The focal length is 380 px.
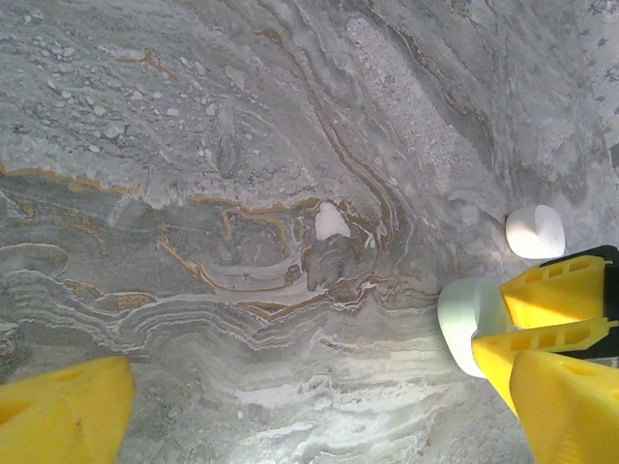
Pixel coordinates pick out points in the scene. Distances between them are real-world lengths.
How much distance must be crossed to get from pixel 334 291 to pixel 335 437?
0.203 ft

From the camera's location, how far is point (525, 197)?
1.094ft

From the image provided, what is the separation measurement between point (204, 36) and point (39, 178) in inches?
3.34

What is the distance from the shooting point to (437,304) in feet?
0.71

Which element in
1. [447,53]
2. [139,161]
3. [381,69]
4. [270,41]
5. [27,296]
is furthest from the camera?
[447,53]

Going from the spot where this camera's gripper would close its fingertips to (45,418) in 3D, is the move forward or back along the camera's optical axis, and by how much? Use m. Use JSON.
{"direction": "back", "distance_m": 0.028}

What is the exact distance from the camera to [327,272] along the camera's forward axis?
0.569 feet

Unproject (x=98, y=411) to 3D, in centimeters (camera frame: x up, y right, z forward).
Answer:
(-3.8, -4.6, 8.0)

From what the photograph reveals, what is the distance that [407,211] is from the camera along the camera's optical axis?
0.22 metres

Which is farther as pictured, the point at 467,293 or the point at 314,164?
the point at 467,293

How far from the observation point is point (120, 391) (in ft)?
0.29

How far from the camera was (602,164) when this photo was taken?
52.6 cm

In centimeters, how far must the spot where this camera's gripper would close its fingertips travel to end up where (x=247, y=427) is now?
6.2

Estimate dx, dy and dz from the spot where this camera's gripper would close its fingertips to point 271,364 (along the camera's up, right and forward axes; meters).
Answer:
(-0.017, -0.018, 0.055)

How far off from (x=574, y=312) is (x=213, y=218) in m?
0.19

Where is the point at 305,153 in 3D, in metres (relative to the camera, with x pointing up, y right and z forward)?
(0.037, -0.004, 0.177)

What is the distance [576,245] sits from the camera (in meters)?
0.40

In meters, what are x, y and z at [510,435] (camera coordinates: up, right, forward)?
(-0.136, 0.131, 0.252)

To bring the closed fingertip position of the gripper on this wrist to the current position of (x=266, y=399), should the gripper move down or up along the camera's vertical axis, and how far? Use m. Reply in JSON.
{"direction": "down", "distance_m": 0.028}

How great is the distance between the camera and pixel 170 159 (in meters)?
0.14

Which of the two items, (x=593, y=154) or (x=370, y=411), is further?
(x=593, y=154)

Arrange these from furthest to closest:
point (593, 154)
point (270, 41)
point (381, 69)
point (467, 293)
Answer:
point (593, 154) → point (381, 69) → point (467, 293) → point (270, 41)

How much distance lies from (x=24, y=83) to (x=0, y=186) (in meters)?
0.03

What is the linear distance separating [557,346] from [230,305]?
0.449ft

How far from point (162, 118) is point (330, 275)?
0.10 m

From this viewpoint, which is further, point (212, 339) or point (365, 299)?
point (365, 299)

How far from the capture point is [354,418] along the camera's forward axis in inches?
6.66
